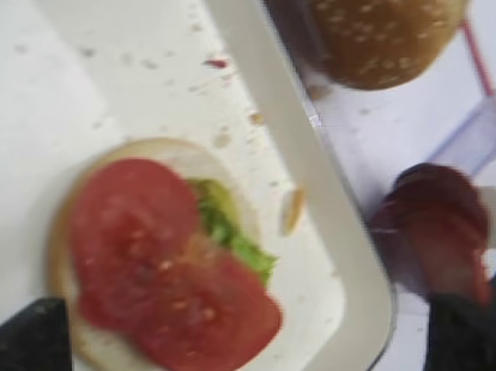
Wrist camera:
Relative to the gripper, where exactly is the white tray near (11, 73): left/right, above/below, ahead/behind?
Left 7.9 centimeters, then up 3.8 centimeters, then forward 9.9 centimeters.

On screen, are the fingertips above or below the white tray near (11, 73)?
Below.

